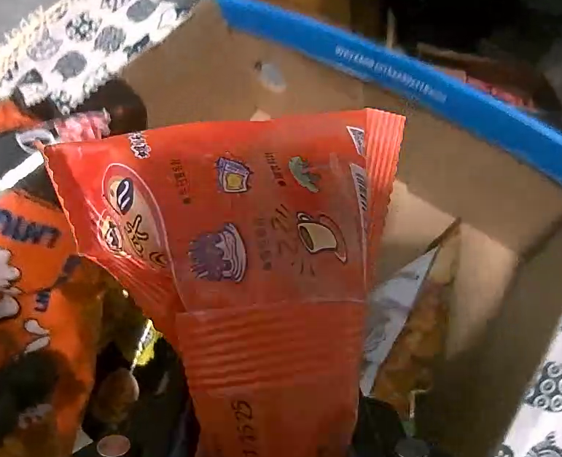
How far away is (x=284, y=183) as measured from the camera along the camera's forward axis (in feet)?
0.311

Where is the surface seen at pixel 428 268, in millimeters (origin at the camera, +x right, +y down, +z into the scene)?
(64, 17, 187)

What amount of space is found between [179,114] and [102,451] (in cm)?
22.4

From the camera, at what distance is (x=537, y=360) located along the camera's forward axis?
13.2 cm

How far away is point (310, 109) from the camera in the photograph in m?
0.282

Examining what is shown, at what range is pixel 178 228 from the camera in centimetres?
8.9

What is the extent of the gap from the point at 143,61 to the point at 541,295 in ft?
0.744

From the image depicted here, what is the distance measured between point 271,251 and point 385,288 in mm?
118

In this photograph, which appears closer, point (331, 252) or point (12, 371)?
point (331, 252)

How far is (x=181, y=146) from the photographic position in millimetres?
95

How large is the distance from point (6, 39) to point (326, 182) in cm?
48.6

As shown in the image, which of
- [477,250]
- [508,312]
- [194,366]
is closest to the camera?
[194,366]

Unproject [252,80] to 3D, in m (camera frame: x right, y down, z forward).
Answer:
(-0.019, -0.101, 0.295)

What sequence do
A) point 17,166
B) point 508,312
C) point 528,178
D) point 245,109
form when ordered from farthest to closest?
point 245,109, point 508,312, point 528,178, point 17,166

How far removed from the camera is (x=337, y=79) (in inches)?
9.19

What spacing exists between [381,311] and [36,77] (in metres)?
0.406

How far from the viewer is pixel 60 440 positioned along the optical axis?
5.07 inches

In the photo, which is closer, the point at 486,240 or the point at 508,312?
the point at 508,312

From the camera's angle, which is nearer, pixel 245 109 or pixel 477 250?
pixel 477 250

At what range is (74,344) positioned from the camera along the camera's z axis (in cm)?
14.6

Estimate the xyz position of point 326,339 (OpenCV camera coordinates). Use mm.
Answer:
(9, 21, 85)

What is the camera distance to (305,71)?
246mm
